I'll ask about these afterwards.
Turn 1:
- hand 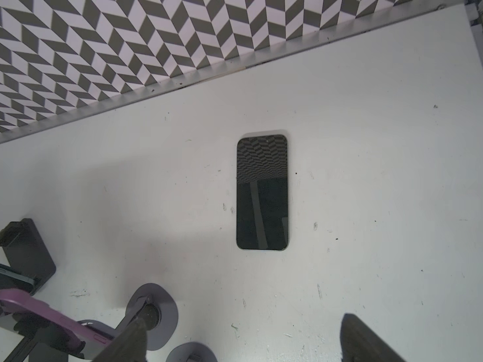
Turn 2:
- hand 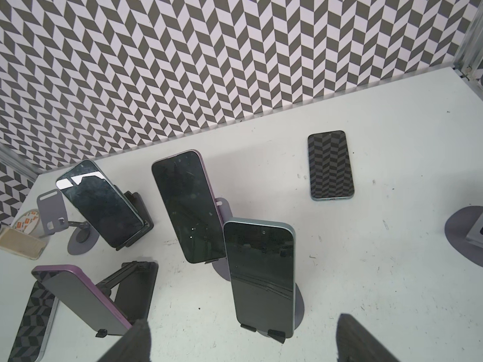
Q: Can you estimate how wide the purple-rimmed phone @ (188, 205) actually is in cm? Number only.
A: 6.8
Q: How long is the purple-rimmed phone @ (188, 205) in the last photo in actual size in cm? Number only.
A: 14.5
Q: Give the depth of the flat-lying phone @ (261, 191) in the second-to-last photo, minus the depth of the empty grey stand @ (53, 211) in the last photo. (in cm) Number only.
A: -14.2
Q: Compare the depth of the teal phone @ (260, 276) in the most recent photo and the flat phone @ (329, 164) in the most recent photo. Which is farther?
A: flat phone
